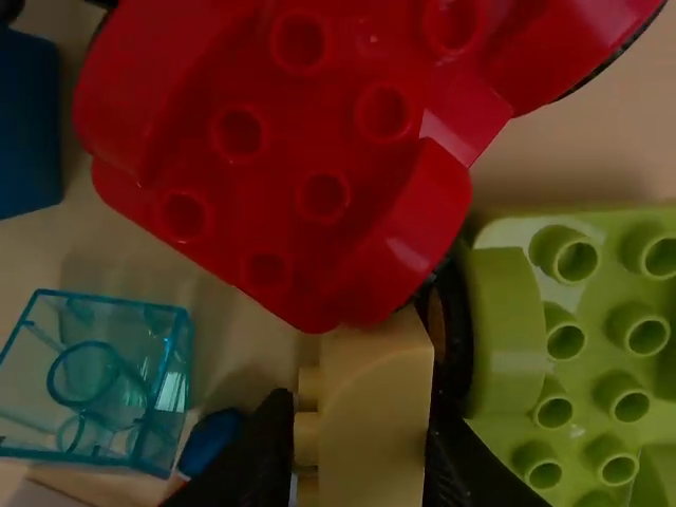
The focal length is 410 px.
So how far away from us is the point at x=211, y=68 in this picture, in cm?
About 6.0 centimeters
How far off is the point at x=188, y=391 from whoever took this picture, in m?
About 0.104 meters
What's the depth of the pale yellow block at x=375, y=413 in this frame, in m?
About 0.071 meters
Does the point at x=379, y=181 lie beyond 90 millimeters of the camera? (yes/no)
No
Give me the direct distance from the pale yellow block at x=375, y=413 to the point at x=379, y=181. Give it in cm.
About 4.0 centimeters
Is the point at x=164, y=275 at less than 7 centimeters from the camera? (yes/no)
No
